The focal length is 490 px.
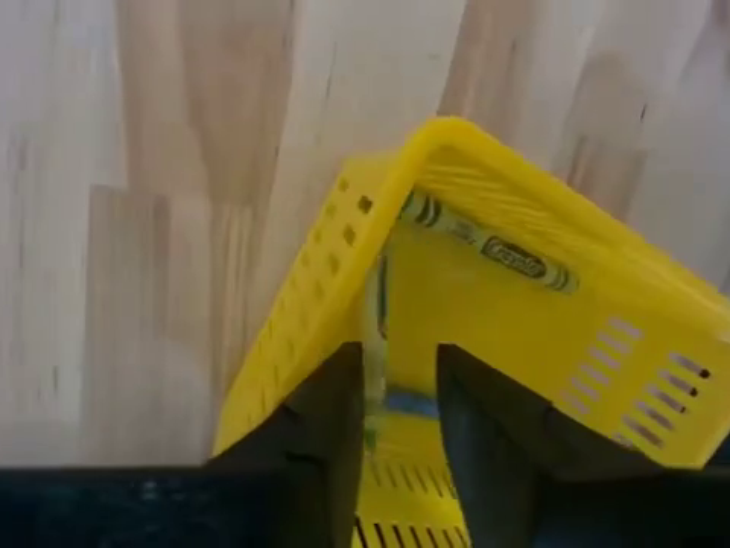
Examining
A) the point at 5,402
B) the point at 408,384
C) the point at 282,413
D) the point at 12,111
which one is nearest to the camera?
the point at 282,413

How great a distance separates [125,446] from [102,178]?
0.08m

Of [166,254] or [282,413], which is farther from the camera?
[166,254]

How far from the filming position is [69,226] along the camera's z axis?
4.56 inches

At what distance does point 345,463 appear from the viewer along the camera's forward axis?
0.07m

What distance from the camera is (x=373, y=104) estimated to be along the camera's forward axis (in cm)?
13.2

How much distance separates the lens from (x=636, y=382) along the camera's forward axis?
0.17m

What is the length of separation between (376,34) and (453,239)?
2.38 inches

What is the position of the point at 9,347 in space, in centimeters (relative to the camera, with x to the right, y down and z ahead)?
(-9.0, 1.9, 12.1)

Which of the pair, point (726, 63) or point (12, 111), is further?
point (726, 63)

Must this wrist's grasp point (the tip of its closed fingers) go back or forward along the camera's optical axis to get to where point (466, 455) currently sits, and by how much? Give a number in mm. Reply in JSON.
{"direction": "back", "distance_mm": 24}

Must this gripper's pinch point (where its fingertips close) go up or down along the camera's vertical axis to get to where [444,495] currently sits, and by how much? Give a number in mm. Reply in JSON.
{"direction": "down", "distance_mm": 57}

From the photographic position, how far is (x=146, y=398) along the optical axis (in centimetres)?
14.1

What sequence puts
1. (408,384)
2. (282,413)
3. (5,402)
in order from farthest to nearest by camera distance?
(408,384) → (5,402) → (282,413)

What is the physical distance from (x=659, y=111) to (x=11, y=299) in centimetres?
20.4

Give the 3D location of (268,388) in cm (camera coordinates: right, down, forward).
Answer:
(-2.1, 2.5, 10.6)

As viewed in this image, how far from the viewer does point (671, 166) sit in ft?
0.60

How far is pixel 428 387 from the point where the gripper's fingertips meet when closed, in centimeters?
6.9

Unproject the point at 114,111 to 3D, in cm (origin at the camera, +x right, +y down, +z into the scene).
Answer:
(-5.7, -3.7, 11.0)

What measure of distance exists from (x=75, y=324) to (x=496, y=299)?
12.7 cm

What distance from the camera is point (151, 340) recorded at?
13.5 cm

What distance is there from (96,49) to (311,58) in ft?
0.16

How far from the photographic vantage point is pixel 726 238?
21.4cm

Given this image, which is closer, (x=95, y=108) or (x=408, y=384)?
(x=95, y=108)

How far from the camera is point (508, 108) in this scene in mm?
148

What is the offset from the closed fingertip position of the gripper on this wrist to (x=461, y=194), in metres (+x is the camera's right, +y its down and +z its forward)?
(0.015, -0.039, 0.011)

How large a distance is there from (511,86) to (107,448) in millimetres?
160
